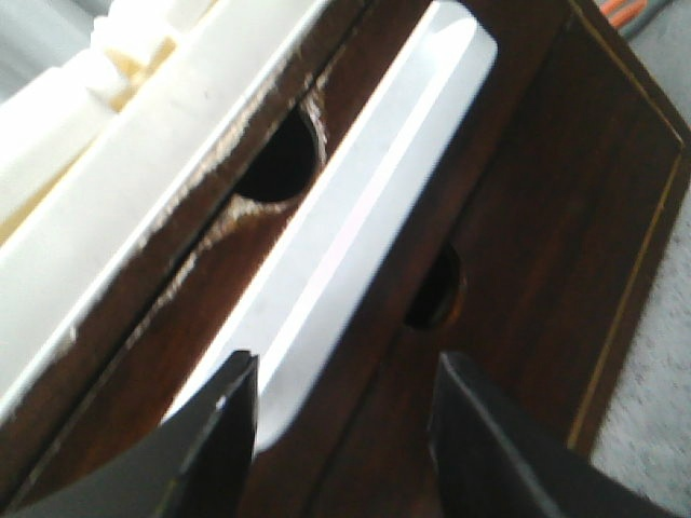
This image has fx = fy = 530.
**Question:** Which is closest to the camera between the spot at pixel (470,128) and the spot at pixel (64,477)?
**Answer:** The spot at pixel (64,477).

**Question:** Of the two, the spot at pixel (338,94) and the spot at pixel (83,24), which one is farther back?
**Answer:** The spot at pixel (83,24).

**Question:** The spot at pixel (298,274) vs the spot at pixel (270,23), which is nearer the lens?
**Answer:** The spot at pixel (298,274).

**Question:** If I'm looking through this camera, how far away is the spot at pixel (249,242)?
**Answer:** Approximately 0.179 m.

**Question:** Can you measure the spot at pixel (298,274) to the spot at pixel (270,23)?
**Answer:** Approximately 0.097 m.

